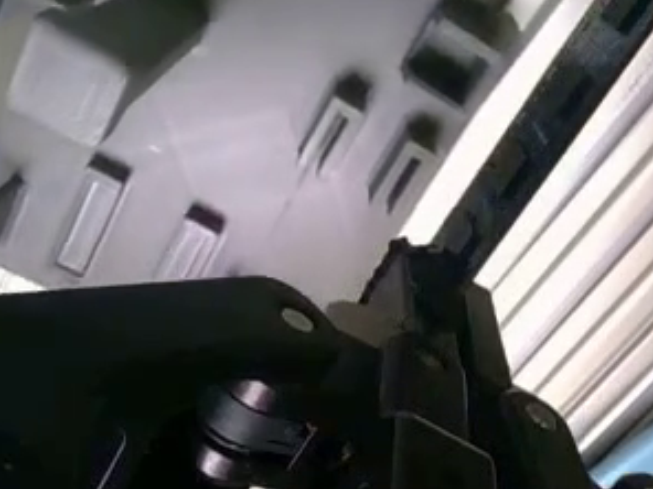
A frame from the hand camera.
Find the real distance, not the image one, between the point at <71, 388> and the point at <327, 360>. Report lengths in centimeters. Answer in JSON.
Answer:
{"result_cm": 3.5}
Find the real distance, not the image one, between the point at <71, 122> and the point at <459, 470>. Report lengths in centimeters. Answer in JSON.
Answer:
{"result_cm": 19.7}
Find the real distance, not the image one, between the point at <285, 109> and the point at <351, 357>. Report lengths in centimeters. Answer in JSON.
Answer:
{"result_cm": 28.8}
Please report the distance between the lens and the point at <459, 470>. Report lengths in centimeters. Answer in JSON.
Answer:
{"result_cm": 9.1}
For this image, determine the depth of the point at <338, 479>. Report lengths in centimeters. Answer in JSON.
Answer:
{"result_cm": 10.0}
